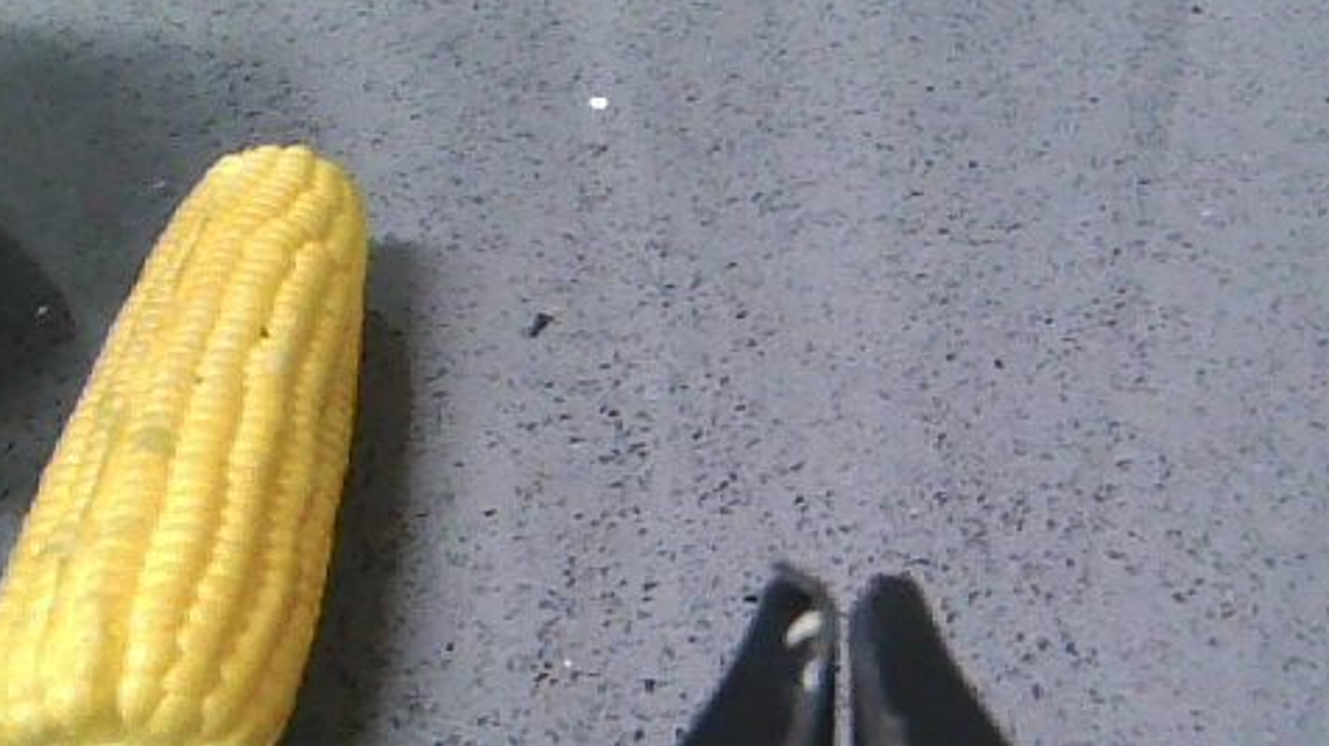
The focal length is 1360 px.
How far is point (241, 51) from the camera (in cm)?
42.7
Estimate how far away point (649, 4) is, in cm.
45.1
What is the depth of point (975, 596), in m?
0.273
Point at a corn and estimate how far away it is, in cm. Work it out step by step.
Pixel: (143, 644)
Endpoints: (62, 435), (327, 545)
Apparent size = √((327 − 62)² + (545 − 435)²) = 287 px
Real size ≈ 5.0 cm
Distance = focal length × real size ÷ apparent size = 1360 × 5.0 ÷ 287 = 23.7 cm
